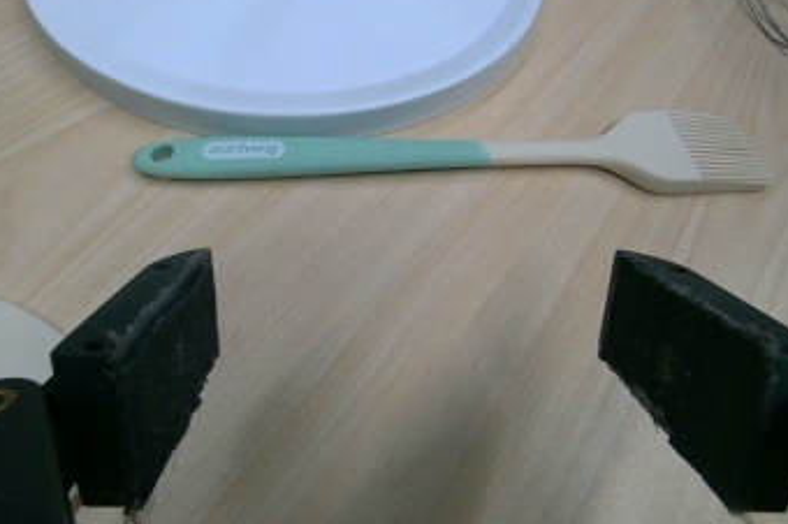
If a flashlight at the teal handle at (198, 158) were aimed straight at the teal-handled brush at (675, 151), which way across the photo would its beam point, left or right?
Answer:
Right.
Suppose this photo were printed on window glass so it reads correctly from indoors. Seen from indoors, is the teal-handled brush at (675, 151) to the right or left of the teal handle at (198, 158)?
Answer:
Right.
